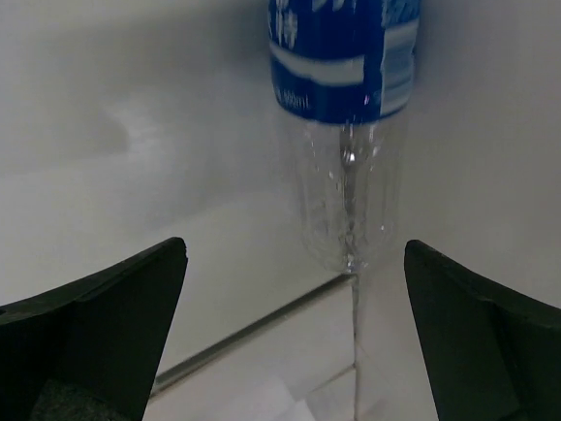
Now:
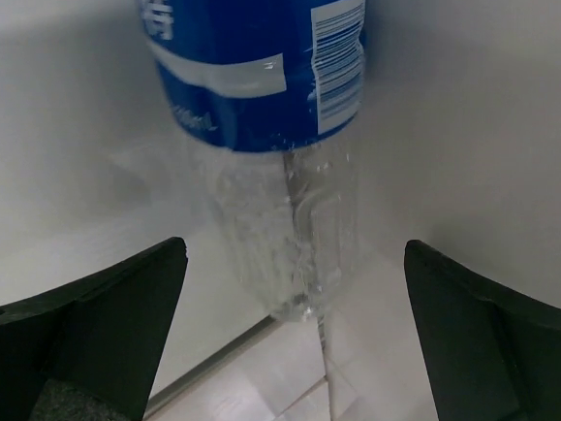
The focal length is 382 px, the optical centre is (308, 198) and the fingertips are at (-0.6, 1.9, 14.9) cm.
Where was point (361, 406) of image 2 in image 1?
[386, 403]
